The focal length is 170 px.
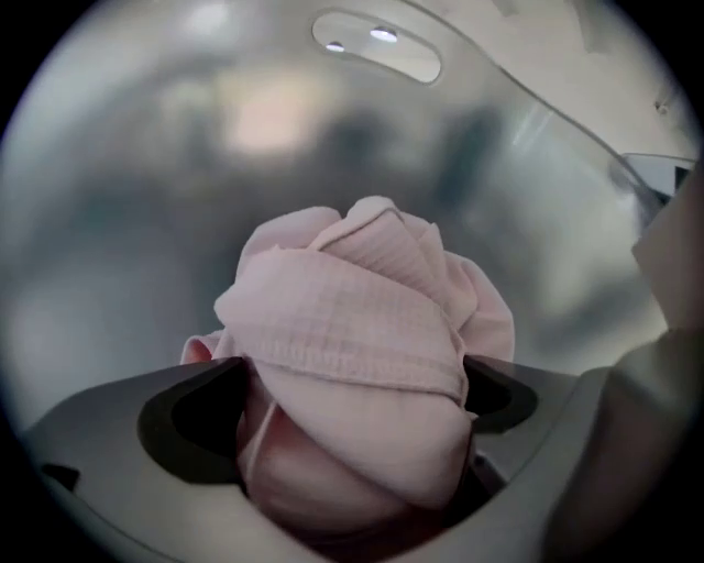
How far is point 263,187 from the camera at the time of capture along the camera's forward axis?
0.422 ft

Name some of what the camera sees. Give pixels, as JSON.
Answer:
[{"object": "bunched pink laundry", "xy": [363, 320]}]
